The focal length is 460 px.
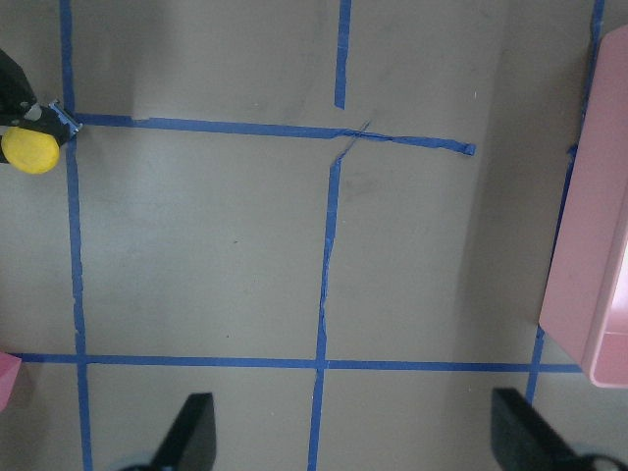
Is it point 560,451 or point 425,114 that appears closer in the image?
point 560,451

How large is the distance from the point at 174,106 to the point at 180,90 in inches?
0.59

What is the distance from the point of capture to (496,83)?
429 millimetres

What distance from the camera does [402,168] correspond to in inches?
17.30

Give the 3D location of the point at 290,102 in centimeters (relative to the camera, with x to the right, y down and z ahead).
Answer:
(-2.2, -12.4, 41.9)

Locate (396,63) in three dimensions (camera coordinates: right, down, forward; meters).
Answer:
(0.075, -0.160, 0.419)

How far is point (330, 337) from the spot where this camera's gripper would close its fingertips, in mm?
314

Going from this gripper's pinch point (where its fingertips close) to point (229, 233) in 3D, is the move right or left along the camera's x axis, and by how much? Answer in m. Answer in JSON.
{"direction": "left", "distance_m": 0.096}

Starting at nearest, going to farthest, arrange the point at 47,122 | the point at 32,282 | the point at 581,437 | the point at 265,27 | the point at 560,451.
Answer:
the point at 560,451, the point at 47,122, the point at 265,27, the point at 32,282, the point at 581,437

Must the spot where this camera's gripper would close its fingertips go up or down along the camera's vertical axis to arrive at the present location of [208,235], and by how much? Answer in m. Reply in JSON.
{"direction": "up", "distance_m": 0.059}

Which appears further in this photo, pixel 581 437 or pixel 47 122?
pixel 581 437

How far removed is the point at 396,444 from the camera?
1.650 feet

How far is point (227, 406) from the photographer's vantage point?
1.573ft

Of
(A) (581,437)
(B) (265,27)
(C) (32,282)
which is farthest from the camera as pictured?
(A) (581,437)

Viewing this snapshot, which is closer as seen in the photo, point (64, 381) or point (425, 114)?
point (425, 114)

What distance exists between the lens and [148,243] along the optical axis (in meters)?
0.44

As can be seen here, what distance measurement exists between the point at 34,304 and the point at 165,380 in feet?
0.48

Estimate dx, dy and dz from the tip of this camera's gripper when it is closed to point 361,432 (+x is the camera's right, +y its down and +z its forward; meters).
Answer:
(0.038, 0.155, 0.336)

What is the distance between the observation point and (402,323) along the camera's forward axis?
0.47 meters

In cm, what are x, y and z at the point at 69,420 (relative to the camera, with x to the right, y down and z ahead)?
(-25.5, 19.1, 47.1)

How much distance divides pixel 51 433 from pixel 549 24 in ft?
2.09

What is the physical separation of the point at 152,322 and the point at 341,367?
19.9cm

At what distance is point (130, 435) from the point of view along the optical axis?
0.48m

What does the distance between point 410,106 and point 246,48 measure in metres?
0.16

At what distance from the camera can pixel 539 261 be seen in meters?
0.47

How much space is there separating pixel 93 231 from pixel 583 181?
1.532 ft

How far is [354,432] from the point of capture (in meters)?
0.50
